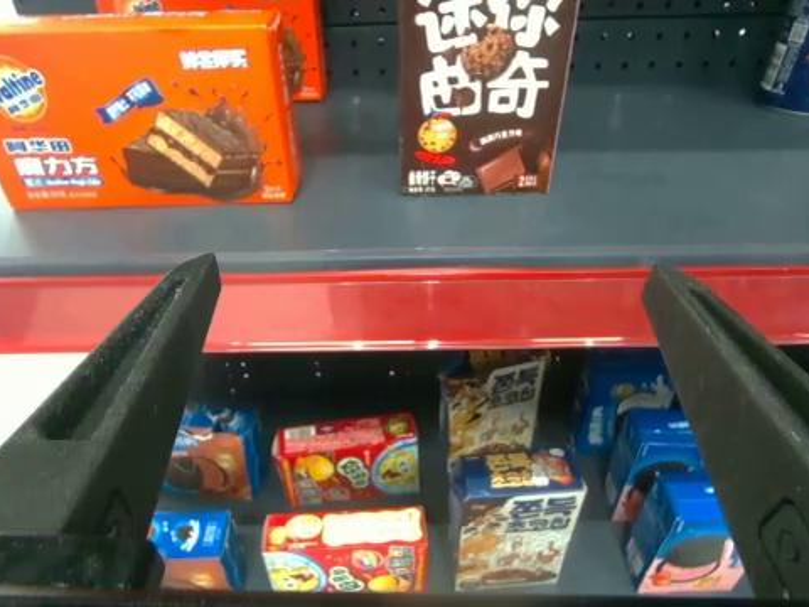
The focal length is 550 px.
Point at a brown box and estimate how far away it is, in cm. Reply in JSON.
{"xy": [486, 93], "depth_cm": 29.8}
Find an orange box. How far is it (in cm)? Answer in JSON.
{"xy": [125, 110], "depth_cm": 29.4}
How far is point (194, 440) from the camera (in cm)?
57.1
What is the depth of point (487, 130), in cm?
31.1
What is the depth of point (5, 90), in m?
0.29
